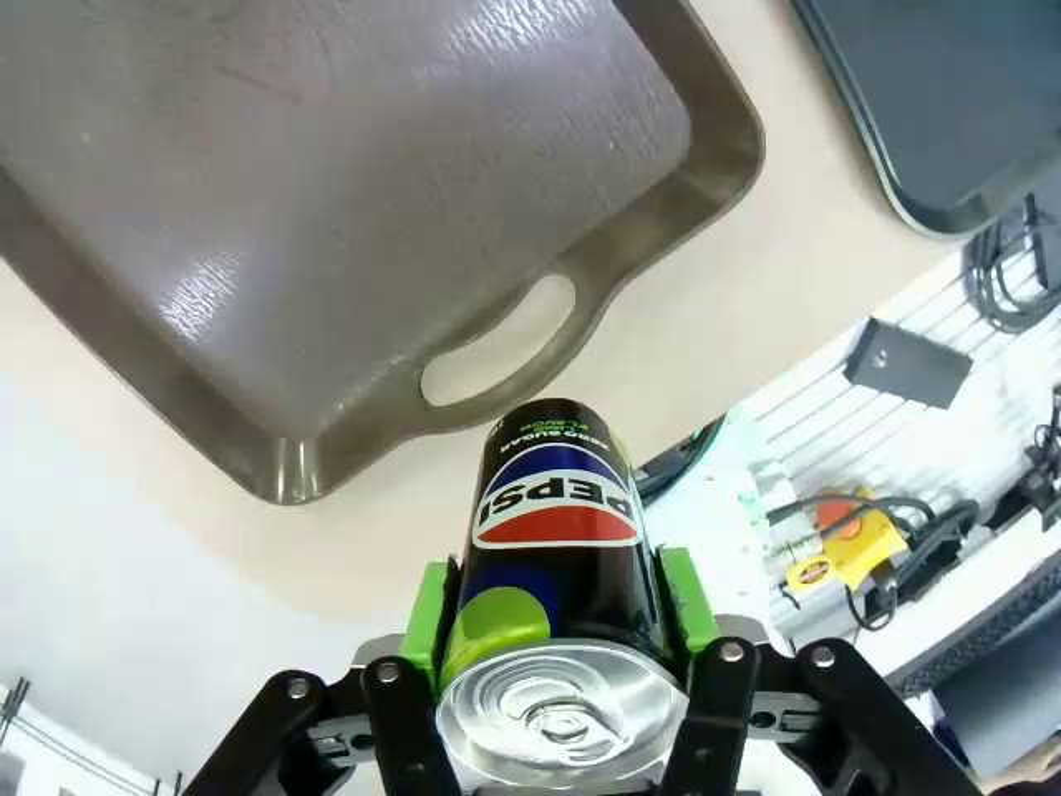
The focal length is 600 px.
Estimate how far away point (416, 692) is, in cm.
9.1
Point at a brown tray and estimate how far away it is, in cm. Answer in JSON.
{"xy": [274, 203], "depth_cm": 22.7}
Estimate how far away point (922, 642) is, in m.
0.679
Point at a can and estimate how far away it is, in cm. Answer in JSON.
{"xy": [561, 695], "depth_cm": 10.0}
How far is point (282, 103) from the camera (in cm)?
20.4
